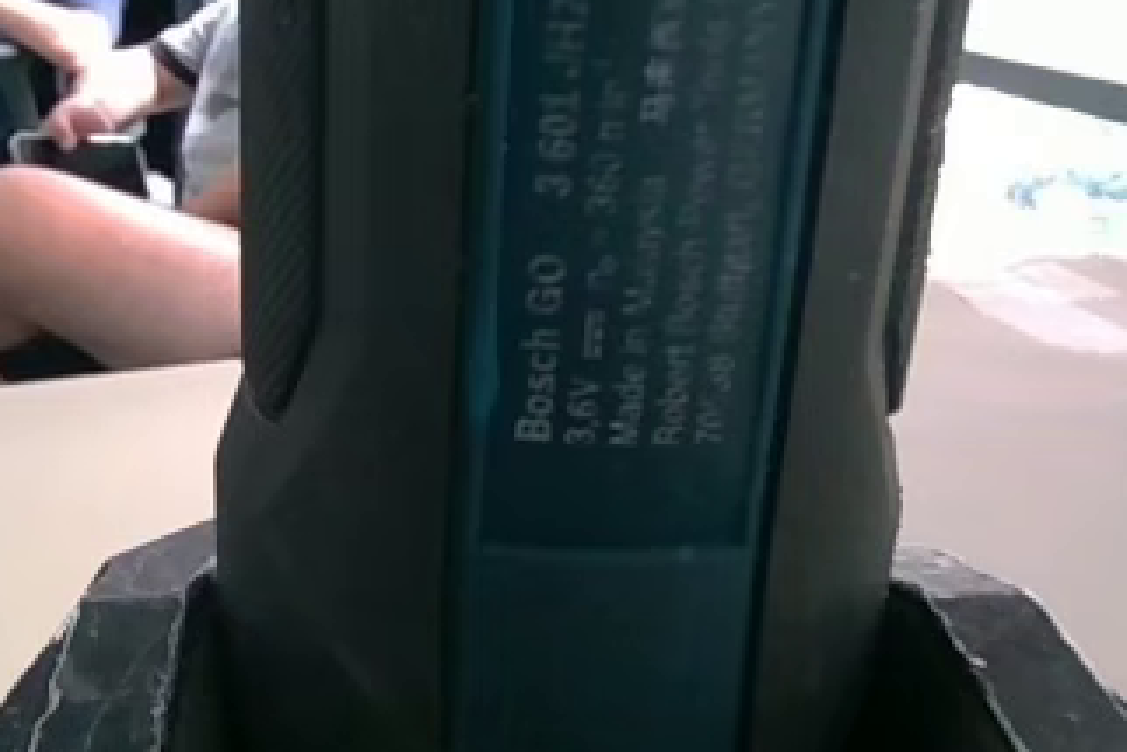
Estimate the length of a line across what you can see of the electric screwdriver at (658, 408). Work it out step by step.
True size ≈ 3.2 cm
Edge pixels: (238, 398), (892, 414)
Apparent size = sqrt((892 - 238)^2 + (414 - 398)^2) = 654 px
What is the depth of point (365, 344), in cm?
6.2
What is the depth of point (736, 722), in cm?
6.7
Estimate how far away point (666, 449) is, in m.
0.06
